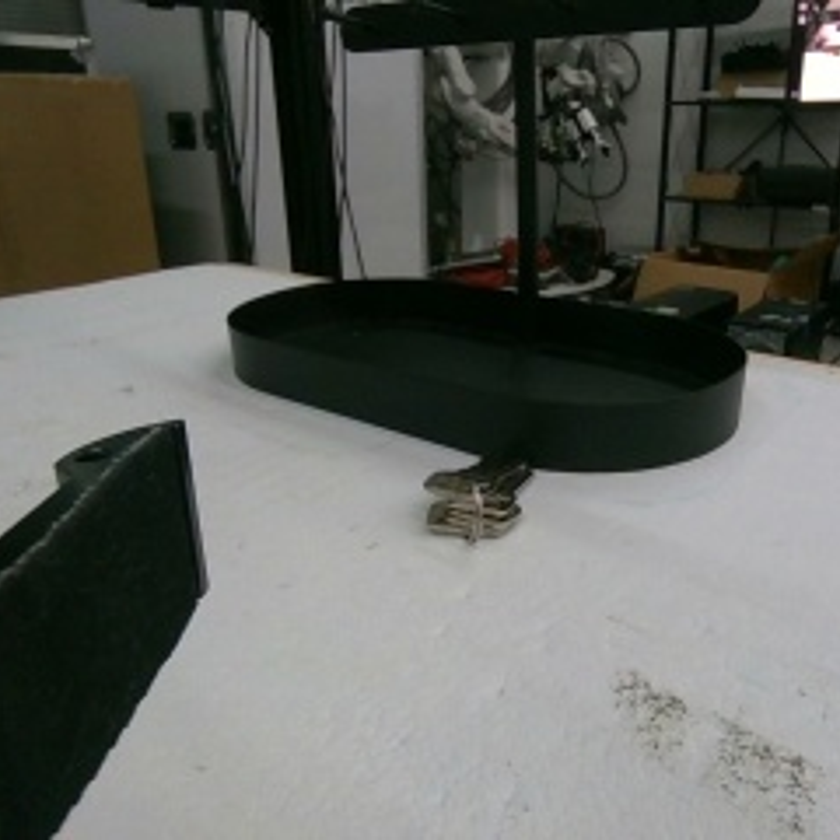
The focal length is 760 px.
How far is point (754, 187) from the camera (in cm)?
279.2
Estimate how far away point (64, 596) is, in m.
0.063
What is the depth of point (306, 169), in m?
1.493
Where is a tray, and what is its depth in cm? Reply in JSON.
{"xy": [316, 358], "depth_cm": 36.8}
